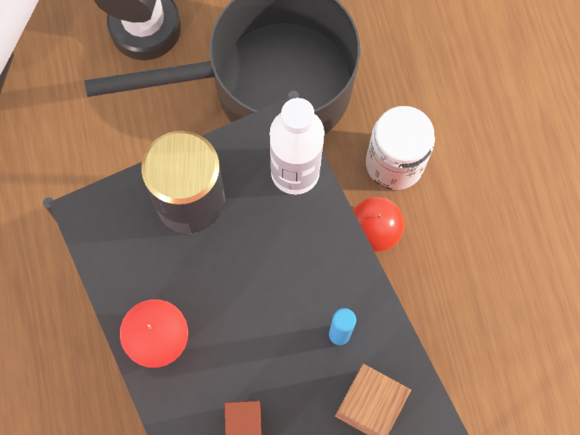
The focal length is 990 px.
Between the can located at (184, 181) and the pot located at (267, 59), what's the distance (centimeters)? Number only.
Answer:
53.7
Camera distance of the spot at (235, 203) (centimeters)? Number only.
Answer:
104.5
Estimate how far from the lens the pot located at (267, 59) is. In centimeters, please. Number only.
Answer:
143.1
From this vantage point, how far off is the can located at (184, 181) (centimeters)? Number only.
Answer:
93.5
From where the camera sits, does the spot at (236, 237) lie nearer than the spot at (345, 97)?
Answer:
Yes.
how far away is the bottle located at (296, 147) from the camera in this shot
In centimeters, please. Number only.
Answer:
93.0
